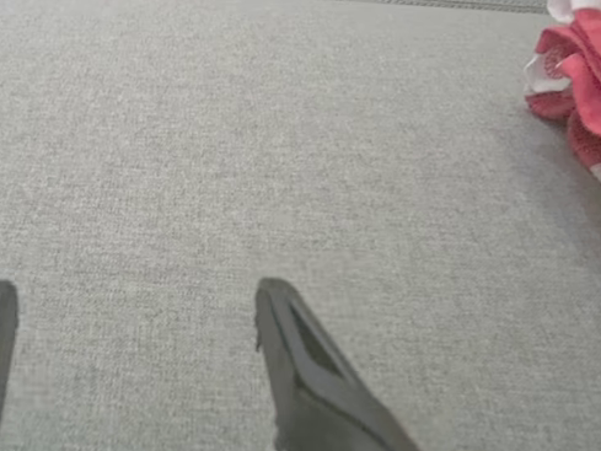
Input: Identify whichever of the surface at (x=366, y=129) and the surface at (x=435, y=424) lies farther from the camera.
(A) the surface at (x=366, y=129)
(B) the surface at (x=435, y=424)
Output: (A) the surface at (x=366, y=129)
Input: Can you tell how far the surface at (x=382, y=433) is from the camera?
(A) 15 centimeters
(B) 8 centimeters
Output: (B) 8 centimeters
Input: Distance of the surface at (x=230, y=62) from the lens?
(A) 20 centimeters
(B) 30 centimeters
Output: (B) 30 centimeters
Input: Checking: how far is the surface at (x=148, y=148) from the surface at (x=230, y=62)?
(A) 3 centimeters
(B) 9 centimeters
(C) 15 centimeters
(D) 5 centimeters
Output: (B) 9 centimeters
